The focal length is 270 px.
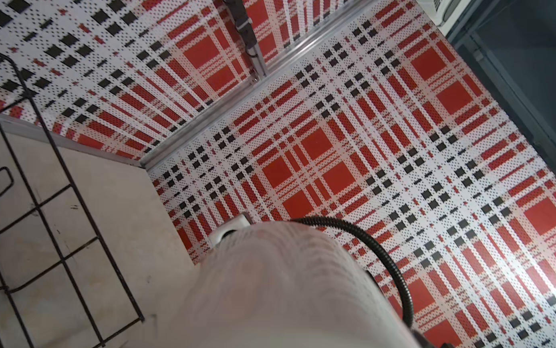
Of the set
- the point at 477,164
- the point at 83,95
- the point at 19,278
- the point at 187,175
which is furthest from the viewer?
the point at 187,175

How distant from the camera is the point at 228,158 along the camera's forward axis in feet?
2.770

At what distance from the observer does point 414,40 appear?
800 mm

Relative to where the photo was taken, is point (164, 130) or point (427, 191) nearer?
point (427, 191)

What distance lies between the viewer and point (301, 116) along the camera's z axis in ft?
2.702

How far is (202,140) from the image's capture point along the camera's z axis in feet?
2.842

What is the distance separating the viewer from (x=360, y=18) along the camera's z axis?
83.4 cm

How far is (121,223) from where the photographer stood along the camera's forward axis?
22.97 inches

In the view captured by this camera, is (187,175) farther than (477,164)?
Yes

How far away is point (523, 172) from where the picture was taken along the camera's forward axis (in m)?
0.706

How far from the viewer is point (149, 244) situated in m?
0.627

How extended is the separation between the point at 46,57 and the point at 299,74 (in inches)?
23.56

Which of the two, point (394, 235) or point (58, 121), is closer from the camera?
point (58, 121)

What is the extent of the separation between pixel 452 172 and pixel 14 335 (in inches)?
35.74

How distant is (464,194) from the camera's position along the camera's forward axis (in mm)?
721

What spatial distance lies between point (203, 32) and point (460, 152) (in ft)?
2.318

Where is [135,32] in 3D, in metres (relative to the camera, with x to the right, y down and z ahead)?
(-0.270, -0.250, 0.529)

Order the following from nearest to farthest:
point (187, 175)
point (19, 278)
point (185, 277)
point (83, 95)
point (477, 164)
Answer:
point (19, 278) < point (83, 95) < point (185, 277) < point (477, 164) < point (187, 175)

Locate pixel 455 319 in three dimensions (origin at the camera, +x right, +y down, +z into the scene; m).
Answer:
(0.461, 0.354, 0.684)

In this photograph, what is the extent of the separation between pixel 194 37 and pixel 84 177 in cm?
36.5

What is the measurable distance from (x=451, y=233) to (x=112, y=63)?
88.2cm

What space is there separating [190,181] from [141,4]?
1.546 feet

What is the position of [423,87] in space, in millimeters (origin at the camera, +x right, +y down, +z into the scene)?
(407, -224, 777)
